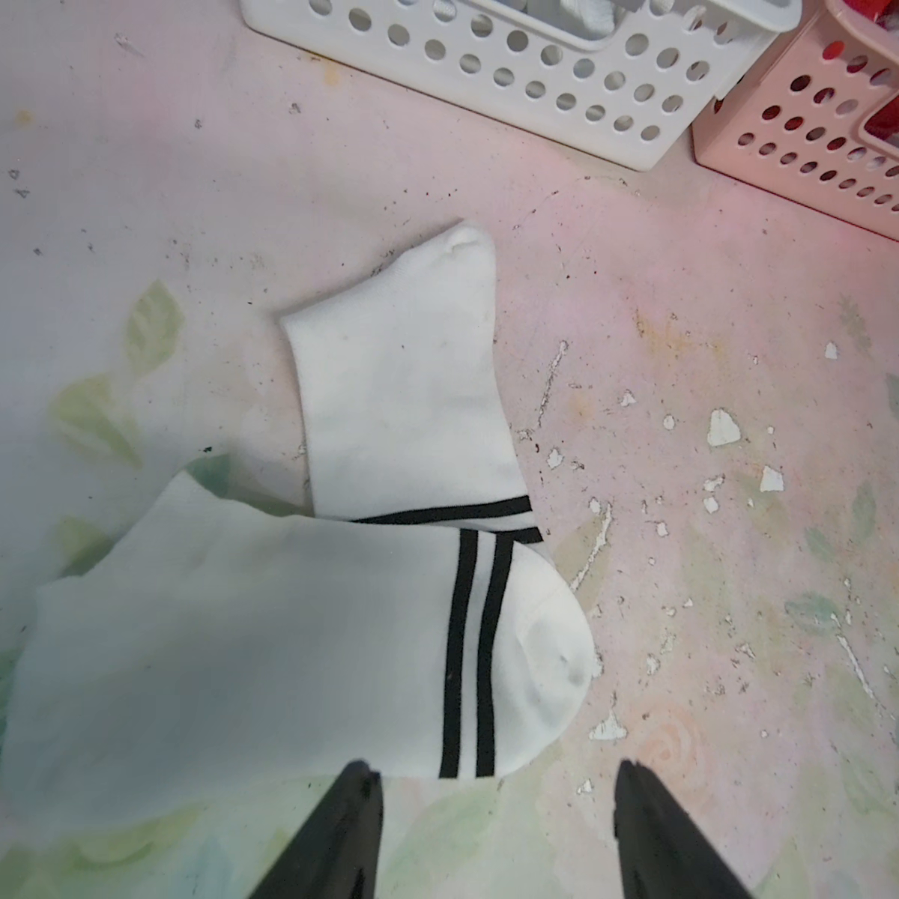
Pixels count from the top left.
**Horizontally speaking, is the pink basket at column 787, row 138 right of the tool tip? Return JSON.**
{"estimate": true}

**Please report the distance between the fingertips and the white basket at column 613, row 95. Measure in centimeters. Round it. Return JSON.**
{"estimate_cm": 24}

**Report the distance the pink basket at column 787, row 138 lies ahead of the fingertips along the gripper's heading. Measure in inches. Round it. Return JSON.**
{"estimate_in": 9}

